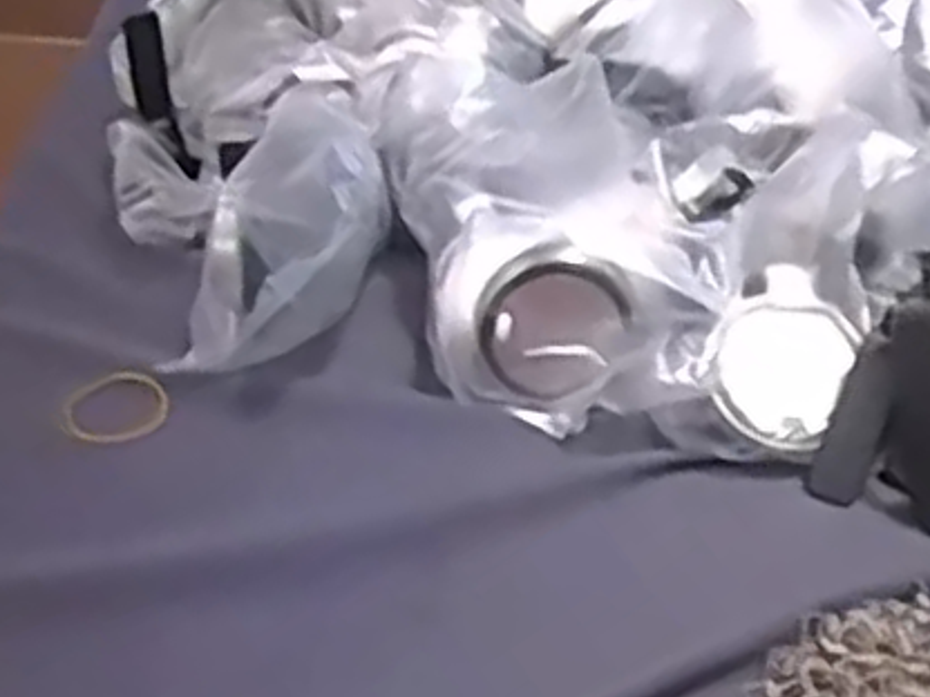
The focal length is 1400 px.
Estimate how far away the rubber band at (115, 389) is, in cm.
66.3
